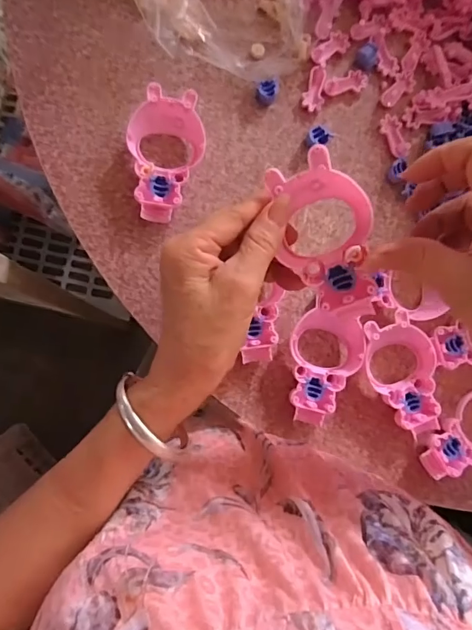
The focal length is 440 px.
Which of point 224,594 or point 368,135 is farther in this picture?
point 368,135

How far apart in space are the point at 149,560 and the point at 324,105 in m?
0.375

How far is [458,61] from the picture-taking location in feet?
1.322

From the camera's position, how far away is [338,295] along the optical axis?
272mm

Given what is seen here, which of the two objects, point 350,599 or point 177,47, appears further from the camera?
point 177,47

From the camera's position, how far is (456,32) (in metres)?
0.405

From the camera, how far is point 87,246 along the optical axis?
0.352 meters

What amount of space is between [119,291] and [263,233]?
0.154 metres

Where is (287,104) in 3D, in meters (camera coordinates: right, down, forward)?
(0.045, -0.185, 0.384)

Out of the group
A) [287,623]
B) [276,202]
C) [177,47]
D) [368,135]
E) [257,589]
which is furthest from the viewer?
[368,135]

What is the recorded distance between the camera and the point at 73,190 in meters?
0.356

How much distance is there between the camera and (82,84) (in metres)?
0.361

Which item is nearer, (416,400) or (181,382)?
(181,382)

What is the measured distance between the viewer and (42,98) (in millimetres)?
358

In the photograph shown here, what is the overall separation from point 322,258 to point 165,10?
0.257 metres

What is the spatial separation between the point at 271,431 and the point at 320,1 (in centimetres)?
37.8

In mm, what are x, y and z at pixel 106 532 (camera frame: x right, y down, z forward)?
(-77, 129, 259)

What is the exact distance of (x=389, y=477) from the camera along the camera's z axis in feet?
1.214

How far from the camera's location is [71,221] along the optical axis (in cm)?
35.2

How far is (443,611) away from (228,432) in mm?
194

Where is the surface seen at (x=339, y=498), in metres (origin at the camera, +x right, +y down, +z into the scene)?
(0.063, 0.112, 0.266)

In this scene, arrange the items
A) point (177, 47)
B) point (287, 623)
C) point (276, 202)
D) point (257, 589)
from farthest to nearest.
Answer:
point (177, 47), point (276, 202), point (257, 589), point (287, 623)

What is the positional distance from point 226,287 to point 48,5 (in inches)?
12.12
